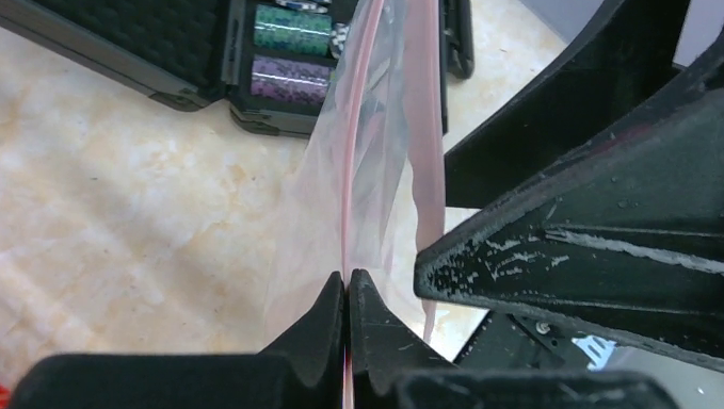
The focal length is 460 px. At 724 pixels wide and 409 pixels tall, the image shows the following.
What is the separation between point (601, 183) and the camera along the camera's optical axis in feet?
0.33

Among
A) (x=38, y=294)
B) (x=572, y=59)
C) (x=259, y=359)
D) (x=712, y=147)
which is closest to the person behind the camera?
(x=259, y=359)

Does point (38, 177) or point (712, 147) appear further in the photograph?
point (38, 177)

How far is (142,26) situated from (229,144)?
125mm

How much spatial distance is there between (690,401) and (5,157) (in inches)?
28.33

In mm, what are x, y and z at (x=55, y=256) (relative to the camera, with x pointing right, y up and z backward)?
(-259, -44, -378)

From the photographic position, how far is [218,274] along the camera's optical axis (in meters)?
0.41

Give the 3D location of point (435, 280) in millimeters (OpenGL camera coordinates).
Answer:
(19, -20, -120)

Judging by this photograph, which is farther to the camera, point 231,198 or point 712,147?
point 231,198

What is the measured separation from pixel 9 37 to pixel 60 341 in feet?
0.94

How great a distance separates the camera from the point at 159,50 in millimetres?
378

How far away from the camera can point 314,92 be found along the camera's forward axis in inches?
16.58

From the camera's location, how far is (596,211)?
0.344 feet

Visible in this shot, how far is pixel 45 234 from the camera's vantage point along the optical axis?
381 mm

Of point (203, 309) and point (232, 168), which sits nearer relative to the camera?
point (203, 309)

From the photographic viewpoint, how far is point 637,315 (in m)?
0.11

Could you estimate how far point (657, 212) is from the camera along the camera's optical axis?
10.3 cm

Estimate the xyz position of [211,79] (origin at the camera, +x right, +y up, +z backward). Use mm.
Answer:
(-133, 110, -405)

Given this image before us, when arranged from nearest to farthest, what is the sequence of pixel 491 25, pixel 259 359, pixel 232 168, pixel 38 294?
pixel 259 359 < pixel 38 294 < pixel 232 168 < pixel 491 25

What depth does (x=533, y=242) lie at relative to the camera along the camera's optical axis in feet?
0.36

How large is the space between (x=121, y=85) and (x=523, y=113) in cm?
40.6

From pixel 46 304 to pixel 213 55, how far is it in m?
0.25

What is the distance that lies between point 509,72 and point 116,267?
48.1 centimetres
